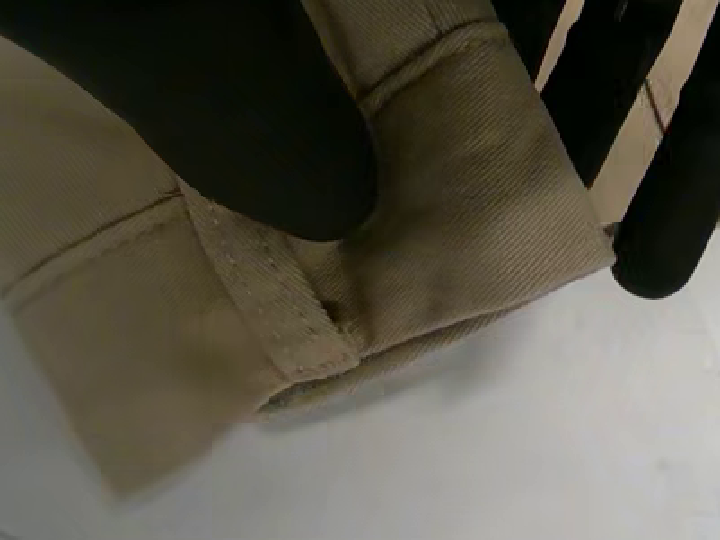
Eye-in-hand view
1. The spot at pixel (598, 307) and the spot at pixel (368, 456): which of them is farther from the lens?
spot at pixel (598, 307)
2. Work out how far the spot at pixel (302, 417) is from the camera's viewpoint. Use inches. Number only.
5.9
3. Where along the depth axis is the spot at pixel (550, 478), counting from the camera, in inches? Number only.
6.9
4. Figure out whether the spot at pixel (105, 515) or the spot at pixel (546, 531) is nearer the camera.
spot at pixel (105, 515)
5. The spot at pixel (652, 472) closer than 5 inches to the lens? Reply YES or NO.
NO
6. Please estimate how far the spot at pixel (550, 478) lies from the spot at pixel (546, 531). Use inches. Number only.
0.5
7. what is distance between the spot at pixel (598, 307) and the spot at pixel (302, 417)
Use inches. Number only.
4.0
